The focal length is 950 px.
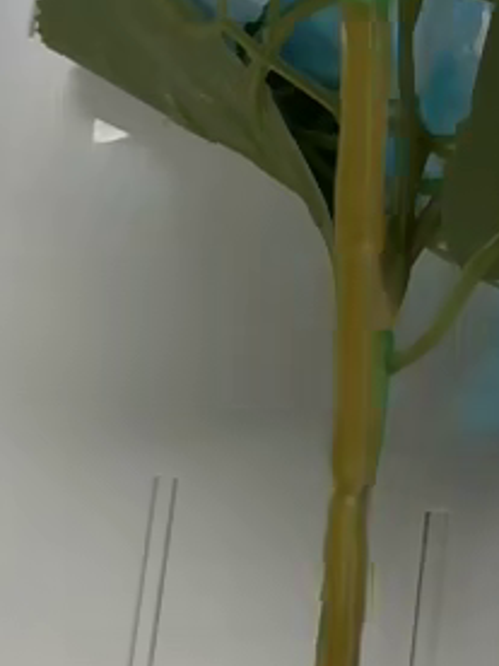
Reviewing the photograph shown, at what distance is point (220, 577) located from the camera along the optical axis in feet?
0.67

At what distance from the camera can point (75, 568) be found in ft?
0.69

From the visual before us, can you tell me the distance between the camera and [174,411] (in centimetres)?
22.0

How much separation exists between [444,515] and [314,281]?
0.202ft

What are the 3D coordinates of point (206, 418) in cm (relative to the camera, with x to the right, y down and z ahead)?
(-1.0, 2.0, 21.9)

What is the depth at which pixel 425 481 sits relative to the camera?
208 millimetres

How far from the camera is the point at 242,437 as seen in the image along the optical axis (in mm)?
216

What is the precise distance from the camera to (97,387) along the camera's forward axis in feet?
0.73

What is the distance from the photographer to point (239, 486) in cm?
21.2

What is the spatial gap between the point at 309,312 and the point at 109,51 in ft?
0.24

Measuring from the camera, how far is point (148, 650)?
8.00 inches

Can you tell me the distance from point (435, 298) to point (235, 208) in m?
0.05

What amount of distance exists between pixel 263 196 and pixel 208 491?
2.78 inches

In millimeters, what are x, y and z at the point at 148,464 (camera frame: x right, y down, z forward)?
(-23, 30, 216)

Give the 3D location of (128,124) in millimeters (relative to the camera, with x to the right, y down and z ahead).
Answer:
(-29, -50, 238)

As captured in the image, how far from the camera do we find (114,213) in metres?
0.23
